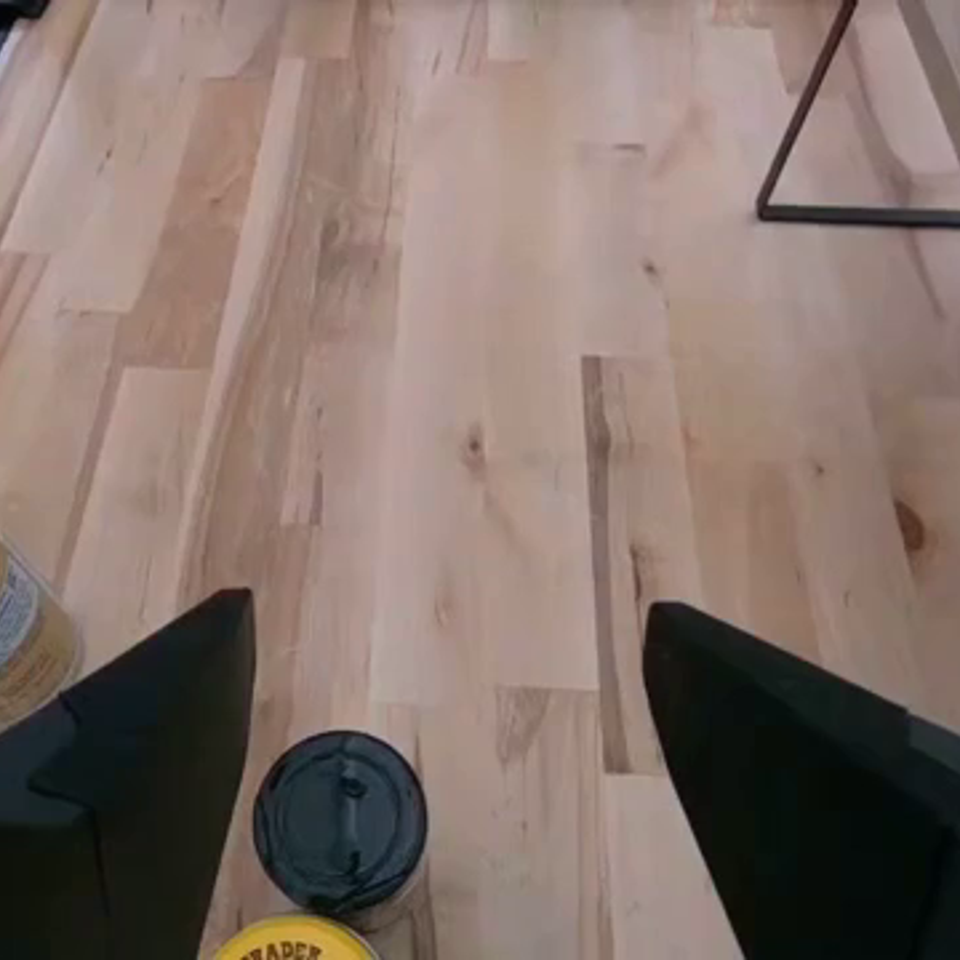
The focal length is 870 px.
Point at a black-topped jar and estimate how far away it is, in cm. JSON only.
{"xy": [337, 812], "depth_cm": 21.7}
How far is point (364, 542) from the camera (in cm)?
37.3
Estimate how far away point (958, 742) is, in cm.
7.0
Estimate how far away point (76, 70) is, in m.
0.546
